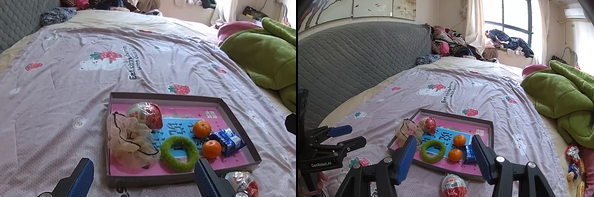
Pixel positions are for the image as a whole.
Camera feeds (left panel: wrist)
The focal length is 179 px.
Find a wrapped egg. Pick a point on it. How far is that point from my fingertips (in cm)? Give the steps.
Where the fingertips would meet: at (145, 160), depth ~ 13.1 cm
Wrapped egg: at (145, 114), depth ~ 34.4 cm
Ahead = object depth - fingertip depth = 34.4 - 13.1 = 21.3 cm
Right of the fingertips ~ 0.0 cm
Down from the fingertips ~ -3.5 cm
Distance = sqrt(ahead**2 + right**2 + down**2) = sqrt(21.3**2 + 0.0**2 + (-3.5)**2) = 21.6 cm
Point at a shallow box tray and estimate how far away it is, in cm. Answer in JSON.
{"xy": [225, 118], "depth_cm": 43.0}
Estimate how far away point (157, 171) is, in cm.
29.5
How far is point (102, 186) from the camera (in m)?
0.260
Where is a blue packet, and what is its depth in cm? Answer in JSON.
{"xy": [229, 141], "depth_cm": 33.3}
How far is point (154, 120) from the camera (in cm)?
35.0
